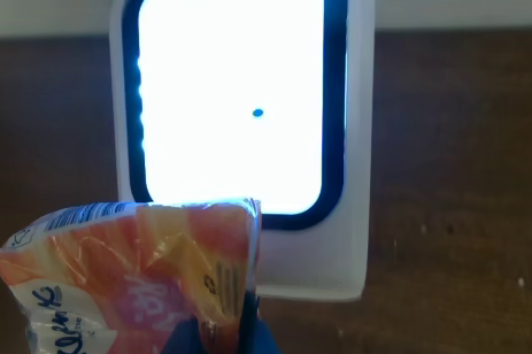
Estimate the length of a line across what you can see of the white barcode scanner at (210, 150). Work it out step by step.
Real size: about 8.7 cm
Edge pixels: (116, 150), (369, 150)
Size in pixels = 369 - 116 = 253 px
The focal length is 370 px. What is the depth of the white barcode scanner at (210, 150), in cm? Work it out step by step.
Distance = focal length * real size / size in pixels = 370 * 8.7 / 253 = 12.7 cm
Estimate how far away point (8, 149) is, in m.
0.260
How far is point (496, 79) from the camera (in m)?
0.168
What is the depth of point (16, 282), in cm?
12.0
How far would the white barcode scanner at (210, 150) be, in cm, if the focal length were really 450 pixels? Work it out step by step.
Distance = focal length * real size / size in pixels = 450 * 8.7 / 253 = 15.5 cm
